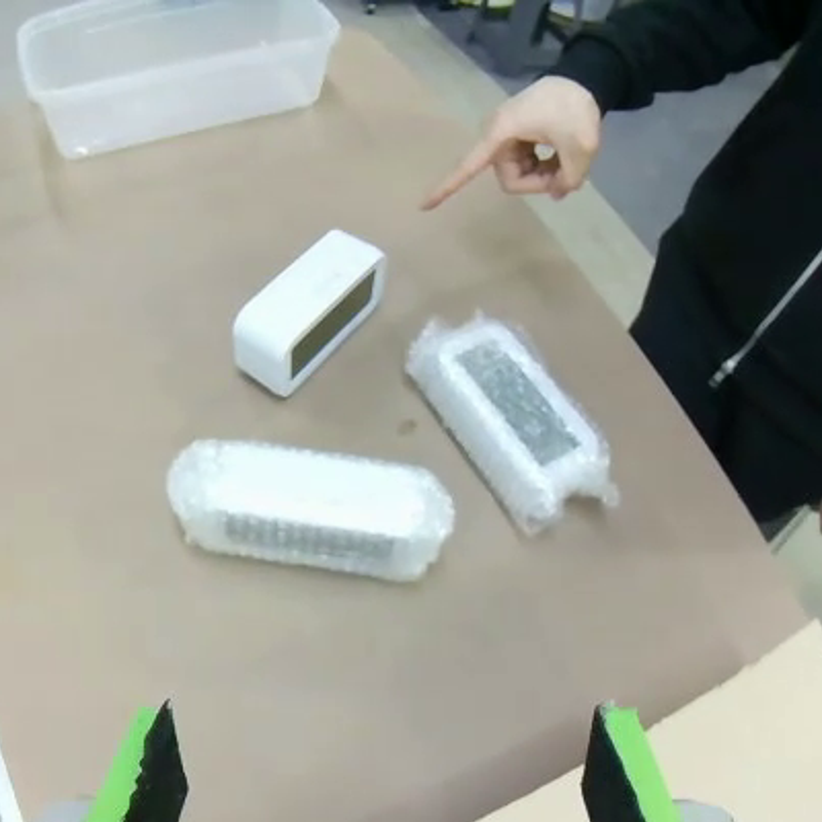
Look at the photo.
(1) Tell me the distance between the camera and the open cardboard box. I need it in centimeters. Answer in a sentence.
Solution: From the viewpoint of this photo, the open cardboard box is 36.0 cm away.
(2) Tell me the distance between the camera and the unwrapped clock. I need it in centimeters. Answer in a sentence.
Solution: From the viewpoint of this photo, the unwrapped clock is 52.7 cm away.
(3) The unwrapped clock: how long (centimeters)? Answer in a sentence.
Solution: Judging from the image, the unwrapped clock is about 14.2 cm long.
